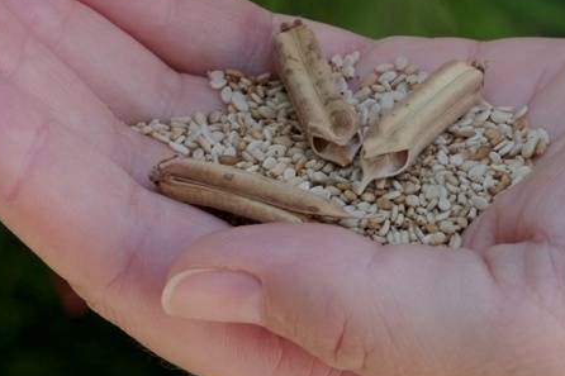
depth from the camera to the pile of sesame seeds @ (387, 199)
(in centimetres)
The depth is 30.9 cm.
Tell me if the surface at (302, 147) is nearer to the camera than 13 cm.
No
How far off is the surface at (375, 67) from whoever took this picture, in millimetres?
337 mm, roughly.
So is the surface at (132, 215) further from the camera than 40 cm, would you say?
No
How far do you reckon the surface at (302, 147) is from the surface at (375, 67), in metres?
About 0.023 m, straight-line.
